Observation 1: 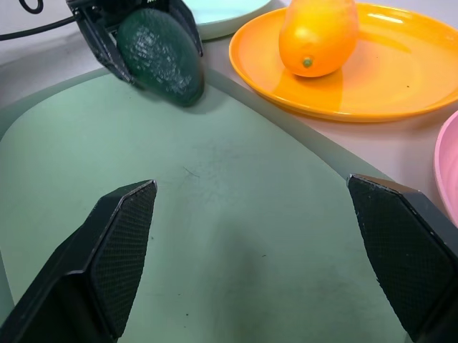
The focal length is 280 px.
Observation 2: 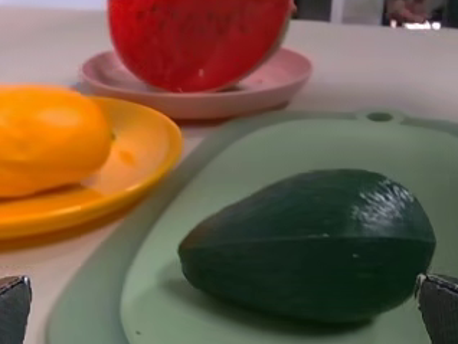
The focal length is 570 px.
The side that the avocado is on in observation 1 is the left.
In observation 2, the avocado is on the right.
